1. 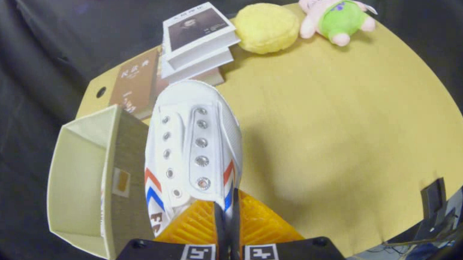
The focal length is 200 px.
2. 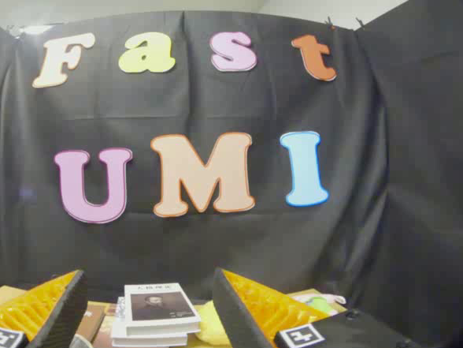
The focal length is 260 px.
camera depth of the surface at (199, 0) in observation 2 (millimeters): 2219
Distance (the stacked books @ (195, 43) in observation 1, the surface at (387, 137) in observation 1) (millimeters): 447
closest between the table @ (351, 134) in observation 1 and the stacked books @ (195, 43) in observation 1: table
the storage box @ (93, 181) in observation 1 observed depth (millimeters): 354
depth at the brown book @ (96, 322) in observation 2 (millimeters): 493
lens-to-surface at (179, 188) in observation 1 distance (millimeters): 129
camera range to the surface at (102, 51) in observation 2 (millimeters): 946
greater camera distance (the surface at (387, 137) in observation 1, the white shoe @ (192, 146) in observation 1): surface at (387, 137) in observation 1
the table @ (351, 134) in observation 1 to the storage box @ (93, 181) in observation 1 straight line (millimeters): 546
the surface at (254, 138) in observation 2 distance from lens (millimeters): 1002
